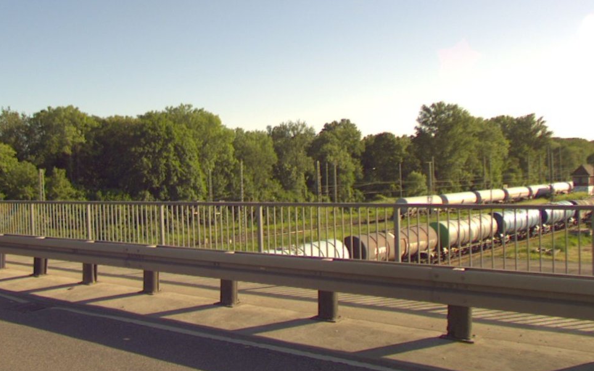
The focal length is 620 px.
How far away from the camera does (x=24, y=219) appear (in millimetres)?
14750

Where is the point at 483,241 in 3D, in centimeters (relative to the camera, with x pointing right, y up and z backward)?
(231, -70, -852)

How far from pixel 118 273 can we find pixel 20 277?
165cm

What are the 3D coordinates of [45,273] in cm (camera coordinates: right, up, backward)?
(-409, -141, -949)

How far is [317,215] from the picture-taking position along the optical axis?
9.65 meters

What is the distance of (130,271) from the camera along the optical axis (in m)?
9.61

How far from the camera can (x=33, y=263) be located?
423 inches

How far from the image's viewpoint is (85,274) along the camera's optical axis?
9.40 m

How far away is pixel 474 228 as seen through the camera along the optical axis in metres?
8.65

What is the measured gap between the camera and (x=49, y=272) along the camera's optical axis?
31.4 feet

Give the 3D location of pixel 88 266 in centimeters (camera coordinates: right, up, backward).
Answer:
(-304, -116, -862)

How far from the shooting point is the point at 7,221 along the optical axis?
1500 centimetres

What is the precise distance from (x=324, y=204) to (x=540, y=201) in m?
2.90

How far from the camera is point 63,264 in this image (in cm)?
1055
